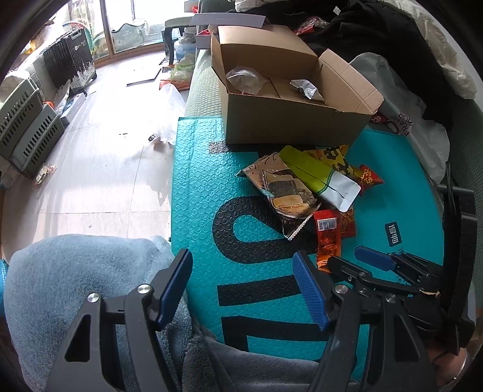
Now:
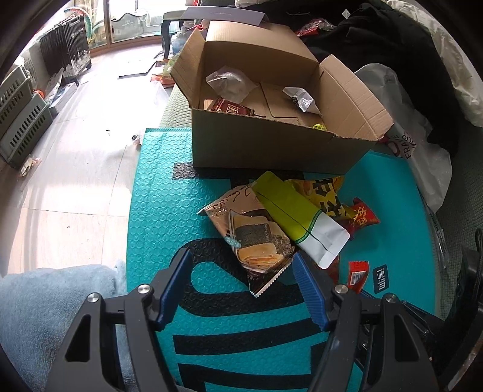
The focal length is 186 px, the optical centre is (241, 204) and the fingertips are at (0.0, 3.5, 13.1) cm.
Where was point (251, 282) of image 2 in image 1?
[285, 226]
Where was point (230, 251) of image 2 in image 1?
[265, 203]
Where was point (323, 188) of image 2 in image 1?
[332, 153]
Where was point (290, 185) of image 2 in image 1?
[306, 154]
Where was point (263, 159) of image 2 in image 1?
[283, 135]
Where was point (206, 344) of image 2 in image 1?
[249, 291]
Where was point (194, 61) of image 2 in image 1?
[219, 59]
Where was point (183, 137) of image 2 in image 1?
[213, 122]
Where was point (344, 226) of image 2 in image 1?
[355, 181]
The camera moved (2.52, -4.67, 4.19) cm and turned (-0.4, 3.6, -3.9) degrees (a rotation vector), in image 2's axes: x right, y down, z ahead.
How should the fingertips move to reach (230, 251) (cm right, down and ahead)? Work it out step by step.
Match in image 1: (265, 203)
Lens distortion: small
Corrected for the turn = (265, 203) rotated by (0.4, -3.6, 3.9) degrees = (253, 203)
Parallax in y = 203 - 251 = -48 px
Pixels from centre = 203 - 204 = -1 px
Depth = (focal length · move down - pixels from centre · move ahead) / parallax = (186 · (-4.67) - (-1) · 4.19) / (-48) = (-868.62 - (-4.19)) / (-48) = -864.43 / (-48) = 18.0 cm
Right of the camera ≈ -1.1 cm
Down from the camera ≈ 4.7 cm
From the fingertips = (right, down, depth) - fingertips = (-1.1, 4.7, 18.0) - (0.0, 3.5, 13.1) = (-1.1, 1.2, 4.9) cm
Would the fingertips close on that exact spot? no
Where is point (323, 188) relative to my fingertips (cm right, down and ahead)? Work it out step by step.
Match in image 1: (332, 153)
Lens distortion: too large to triangulate
Depth ≈ 19.9 cm
Right of the camera ≈ 9.5 cm
Down from the camera ≈ -1.9 cm
From the fingertips = (right, down, depth) - fingertips = (9.5, -1.9, 19.9) - (0.0, 3.5, 13.1) = (9.5, -5.4, 6.8) cm
Would the fingertips close on that exact spot? no
